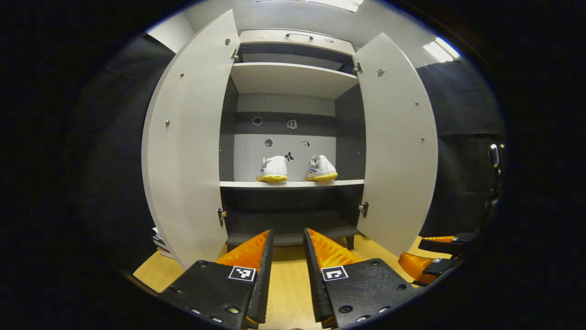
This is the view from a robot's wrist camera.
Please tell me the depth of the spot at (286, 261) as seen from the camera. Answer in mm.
About 441 millimeters.
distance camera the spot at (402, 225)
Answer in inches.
About 11 inches.
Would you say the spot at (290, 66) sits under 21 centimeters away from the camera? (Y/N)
N.
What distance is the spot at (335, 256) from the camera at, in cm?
About 8 centimeters.
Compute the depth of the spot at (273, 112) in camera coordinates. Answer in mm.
About 634 millimeters.
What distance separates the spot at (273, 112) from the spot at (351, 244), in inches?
About 29 inches.
